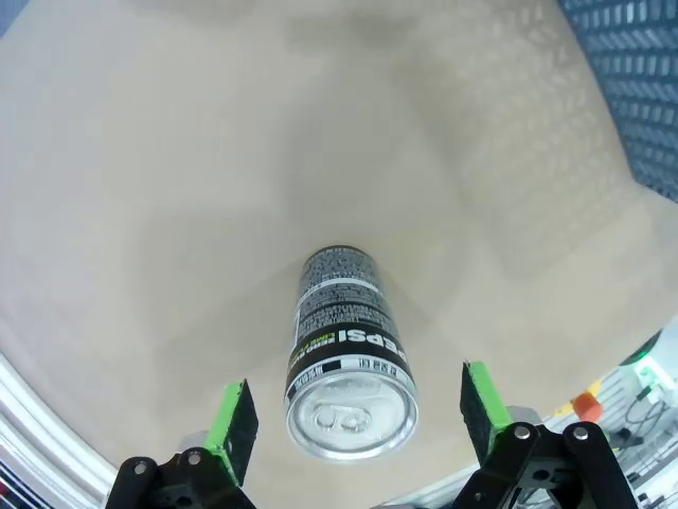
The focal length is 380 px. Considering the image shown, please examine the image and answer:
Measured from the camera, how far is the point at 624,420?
1.892ft

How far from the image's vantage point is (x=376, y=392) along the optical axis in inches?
5.60

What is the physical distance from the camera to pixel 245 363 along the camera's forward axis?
296 millimetres

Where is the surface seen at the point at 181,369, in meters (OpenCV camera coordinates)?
(-0.139, 0.080, 0.296)

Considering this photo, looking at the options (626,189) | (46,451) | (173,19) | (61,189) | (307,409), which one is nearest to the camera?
(307,409)

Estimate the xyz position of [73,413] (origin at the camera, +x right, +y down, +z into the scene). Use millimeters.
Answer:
(-289, 146, 315)

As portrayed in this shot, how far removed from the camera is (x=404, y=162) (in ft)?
0.79

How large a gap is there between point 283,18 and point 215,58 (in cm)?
4.9

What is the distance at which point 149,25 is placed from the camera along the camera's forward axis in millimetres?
190

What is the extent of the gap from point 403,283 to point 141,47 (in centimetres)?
24.8

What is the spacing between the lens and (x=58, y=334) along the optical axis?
0.28m

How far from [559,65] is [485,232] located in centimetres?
13.8

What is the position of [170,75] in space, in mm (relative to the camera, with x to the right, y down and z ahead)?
(-114, -128, 206)

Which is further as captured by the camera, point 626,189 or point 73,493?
point 73,493

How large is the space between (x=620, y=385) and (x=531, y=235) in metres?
0.49

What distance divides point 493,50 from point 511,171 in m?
0.09

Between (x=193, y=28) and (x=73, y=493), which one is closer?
(x=193, y=28)

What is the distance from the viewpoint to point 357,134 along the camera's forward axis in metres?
0.23

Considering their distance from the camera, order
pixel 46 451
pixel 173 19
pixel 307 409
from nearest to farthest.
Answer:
pixel 307 409 → pixel 173 19 → pixel 46 451

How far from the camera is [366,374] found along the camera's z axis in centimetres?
13.7

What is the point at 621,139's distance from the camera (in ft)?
0.78

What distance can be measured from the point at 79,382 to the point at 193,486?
0.999ft

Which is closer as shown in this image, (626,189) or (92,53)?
(92,53)
